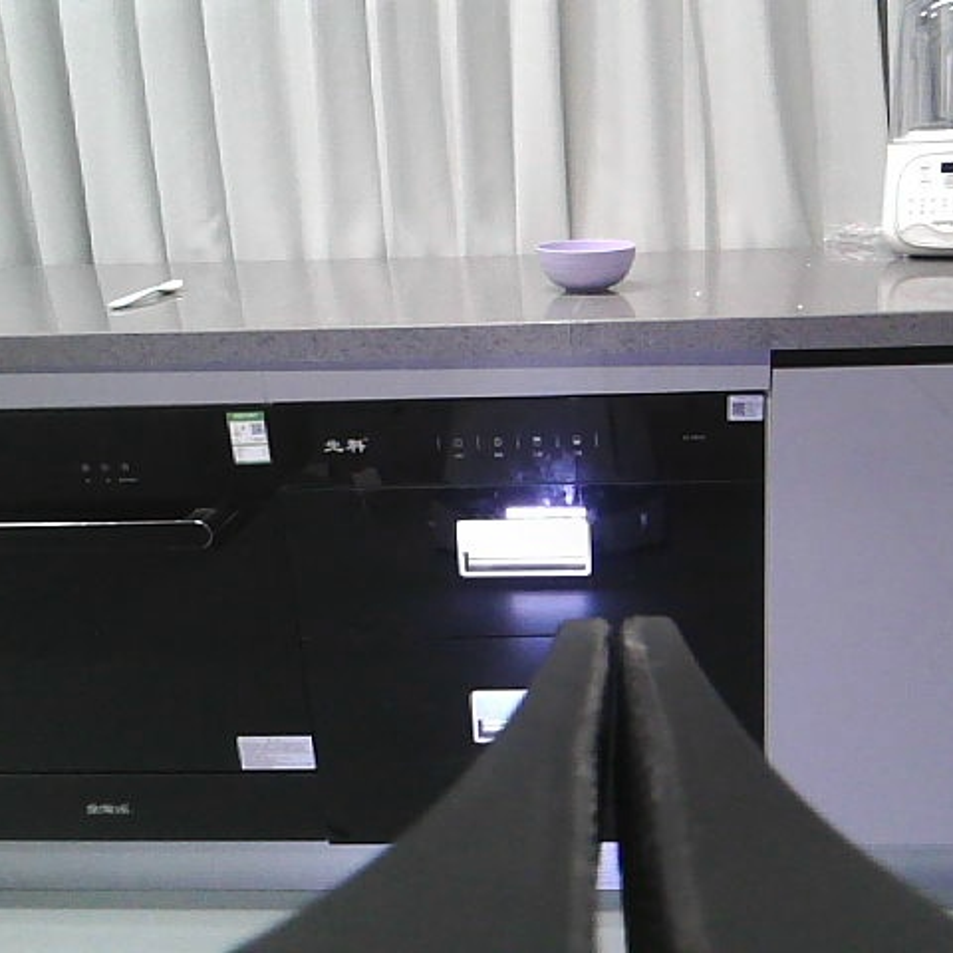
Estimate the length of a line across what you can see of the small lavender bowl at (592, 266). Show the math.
True span ≈ 11.2 cm
Opposite edges: (543, 266), (630, 266)
Span in pixels = 630 - 543 = 87 px
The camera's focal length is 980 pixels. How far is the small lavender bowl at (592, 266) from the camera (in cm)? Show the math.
Distance = focal length × true span / span in pixels = 980 × 11.2 / 87 = 126.2 cm
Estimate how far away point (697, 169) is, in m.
1.67
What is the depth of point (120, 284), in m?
1.50
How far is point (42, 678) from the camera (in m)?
1.24
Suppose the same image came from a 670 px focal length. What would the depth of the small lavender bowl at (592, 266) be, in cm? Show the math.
Distance = focal length × true span / span in pixels = 670 × 11.2 / 87 = 86.3 cm
